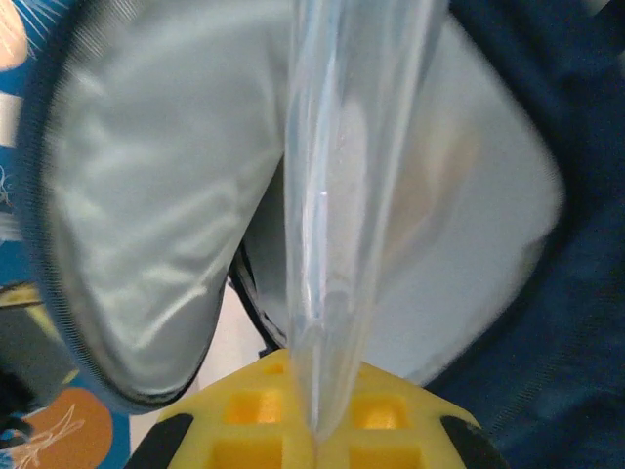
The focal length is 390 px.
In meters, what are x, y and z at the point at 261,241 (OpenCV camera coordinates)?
(-0.039, 0.006, 0.300)

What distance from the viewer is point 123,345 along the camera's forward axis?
0.197 m

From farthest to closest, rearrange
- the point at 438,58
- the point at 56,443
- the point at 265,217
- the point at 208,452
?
the point at 56,443 → the point at 265,217 → the point at 438,58 → the point at 208,452

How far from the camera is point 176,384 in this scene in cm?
22.7

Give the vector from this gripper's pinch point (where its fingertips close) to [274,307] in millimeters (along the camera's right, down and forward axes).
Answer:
(-29, 23, 206)

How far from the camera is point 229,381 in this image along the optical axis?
0.074 metres

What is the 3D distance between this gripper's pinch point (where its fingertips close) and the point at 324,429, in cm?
3.4

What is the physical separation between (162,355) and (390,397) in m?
0.181

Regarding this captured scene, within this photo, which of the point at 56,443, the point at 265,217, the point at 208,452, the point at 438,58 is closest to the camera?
the point at 208,452

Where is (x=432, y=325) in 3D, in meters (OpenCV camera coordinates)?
(0.070, 0.053, 0.220)

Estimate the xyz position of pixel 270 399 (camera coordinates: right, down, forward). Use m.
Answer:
(-0.007, 0.031, 0.071)

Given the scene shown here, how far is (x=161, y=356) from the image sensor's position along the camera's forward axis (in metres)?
0.217

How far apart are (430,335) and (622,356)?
8.7 cm

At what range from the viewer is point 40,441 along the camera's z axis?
0.689m

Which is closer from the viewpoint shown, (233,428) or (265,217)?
(233,428)

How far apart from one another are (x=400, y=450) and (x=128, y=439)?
870 millimetres

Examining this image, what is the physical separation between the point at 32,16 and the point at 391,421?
554 millimetres

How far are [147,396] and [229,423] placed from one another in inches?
6.74

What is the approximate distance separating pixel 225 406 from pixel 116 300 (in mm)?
151

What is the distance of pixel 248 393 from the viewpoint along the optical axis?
71 millimetres

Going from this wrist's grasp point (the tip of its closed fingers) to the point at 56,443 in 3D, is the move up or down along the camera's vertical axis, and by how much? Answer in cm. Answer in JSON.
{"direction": "down", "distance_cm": 34.9}

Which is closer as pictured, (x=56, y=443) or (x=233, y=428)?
(x=233, y=428)

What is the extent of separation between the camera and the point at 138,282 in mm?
203

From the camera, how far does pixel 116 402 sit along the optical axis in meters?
0.191

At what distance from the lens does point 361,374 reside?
0.078 meters

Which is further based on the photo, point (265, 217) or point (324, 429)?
point (265, 217)

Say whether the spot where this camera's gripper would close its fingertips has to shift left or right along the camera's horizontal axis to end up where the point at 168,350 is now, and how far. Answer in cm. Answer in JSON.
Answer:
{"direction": "left", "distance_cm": 8.3}
